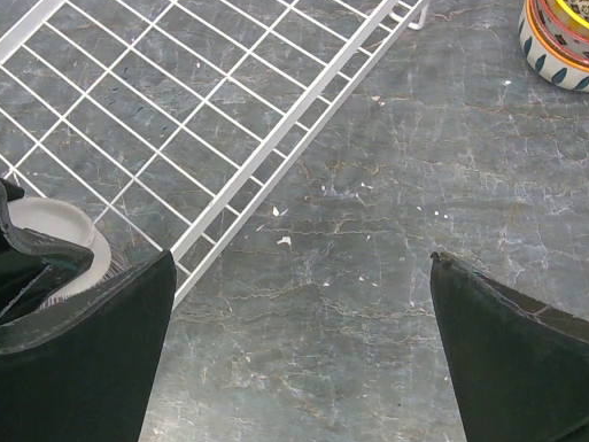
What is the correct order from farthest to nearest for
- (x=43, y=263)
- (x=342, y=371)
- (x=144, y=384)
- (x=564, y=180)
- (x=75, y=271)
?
(x=564, y=180) > (x=342, y=371) > (x=75, y=271) > (x=43, y=263) > (x=144, y=384)

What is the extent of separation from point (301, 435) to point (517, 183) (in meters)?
0.247

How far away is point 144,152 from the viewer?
38.4 cm

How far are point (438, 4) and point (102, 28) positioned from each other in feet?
1.009

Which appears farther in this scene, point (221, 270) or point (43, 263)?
point (221, 270)

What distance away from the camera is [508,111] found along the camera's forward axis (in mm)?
360

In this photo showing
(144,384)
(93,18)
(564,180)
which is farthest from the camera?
(93,18)

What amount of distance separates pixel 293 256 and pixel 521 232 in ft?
0.568

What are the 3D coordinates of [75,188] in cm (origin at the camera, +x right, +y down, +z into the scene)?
(-18.5, -2.7, 38.1)

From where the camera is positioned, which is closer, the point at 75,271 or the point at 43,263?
the point at 43,263

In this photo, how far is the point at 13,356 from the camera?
7.0 cm

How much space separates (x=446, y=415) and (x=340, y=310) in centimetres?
10.0

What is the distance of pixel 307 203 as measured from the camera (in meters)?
0.356

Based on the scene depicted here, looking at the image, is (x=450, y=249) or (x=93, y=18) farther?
(x=93, y=18)

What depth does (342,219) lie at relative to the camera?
0.349 m

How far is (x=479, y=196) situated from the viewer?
1.124 ft

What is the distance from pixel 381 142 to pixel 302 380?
0.194 metres

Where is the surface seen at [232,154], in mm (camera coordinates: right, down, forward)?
(-51, -55, 375)

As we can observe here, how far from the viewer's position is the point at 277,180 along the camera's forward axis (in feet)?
1.175

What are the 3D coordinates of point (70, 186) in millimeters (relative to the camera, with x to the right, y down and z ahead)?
(-189, -29, 382)

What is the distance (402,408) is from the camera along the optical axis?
12.05 inches

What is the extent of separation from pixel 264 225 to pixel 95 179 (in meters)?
0.152

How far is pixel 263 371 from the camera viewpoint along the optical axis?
323 millimetres
